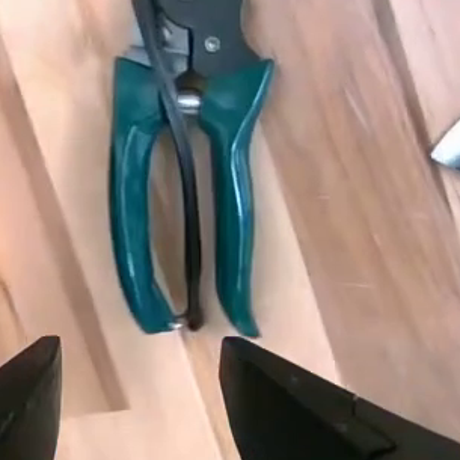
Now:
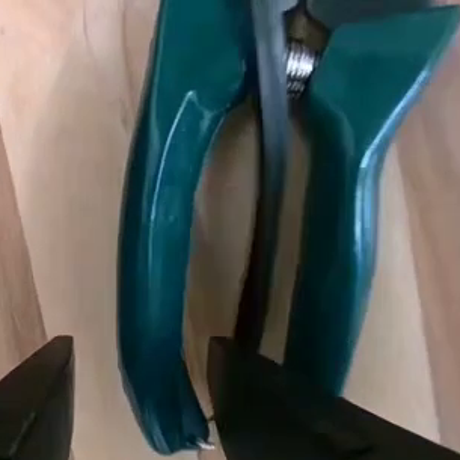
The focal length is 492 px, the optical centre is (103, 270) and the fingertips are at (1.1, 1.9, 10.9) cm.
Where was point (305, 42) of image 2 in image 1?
[193, 87]
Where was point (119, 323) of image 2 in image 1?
[118, 274]
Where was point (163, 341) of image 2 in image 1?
[144, 286]
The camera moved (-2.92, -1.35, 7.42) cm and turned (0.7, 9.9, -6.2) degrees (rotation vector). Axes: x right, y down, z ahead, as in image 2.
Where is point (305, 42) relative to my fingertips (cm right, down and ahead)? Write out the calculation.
In image 1: (193, 87)
Lens distortion: small
Without the rotation = (193, 87) rotated by (-0.7, -9.9, 6.2) degrees = (125, 103)
Disparity in x = 125 - 305 = -180 px
Pixels from centre = 125 - 103 = 22 px
Depth = (focal length * move right - pixels from centre * move ahead) / disparity = (492 * (-2.92) - 22 * 7.42) / (-180) = (-1436.64 - 163.24) / (-180) = -1599.88 / (-180) = 8.9 cm
Right of the camera = (x - centre x) * depth / focal length = (305 - 103) * 8.9 / 492 = 3.7 cm
Down from the camera = (y - centre y) * depth / focal length = (42 - 270) * 8.9 / 492 = -4.1 cm
From the fingertips = (right, down, depth) - fingertips = (3.7, -4.1, 8.9) - (1.1, 1.9, 10.9) = (2.6, -6.0, -2.0) cm
Between the fingers? no
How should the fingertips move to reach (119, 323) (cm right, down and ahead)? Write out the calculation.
In image 1: (118, 274)
Lens distortion: small
Without the rotation = (118, 274) rotated by (-0.7, -9.9, 6.2) degrees = (32, 277)
Disparity in x = 32 - 119 = -87 px
Pixels from centre = 32 - 103 = -71 px
Depth = (focal length * move right - pixels from centre * move ahead) / disparity = (492 * (-2.92) - (-71) * 7.42) / (-87) = (-1436.64 - (-526.82)) / (-87) = -909.82 / (-87) = 10.5 cm
Right of the camera = (x - centre x) * depth / focal length = (119 - 103) * 10.5 / 492 = 0.3 cm
Down from the camera = (y - centre y) * depth / focal length = (323 - 270) * 10.5 / 492 = 1.1 cm
From the fingertips = (right, down, depth) - fingertips = (0.3, 1.1, 10.5) - (1.1, 1.9, 10.9) = (-0.8, -0.8, -0.4) cm
Between the fingers? yes
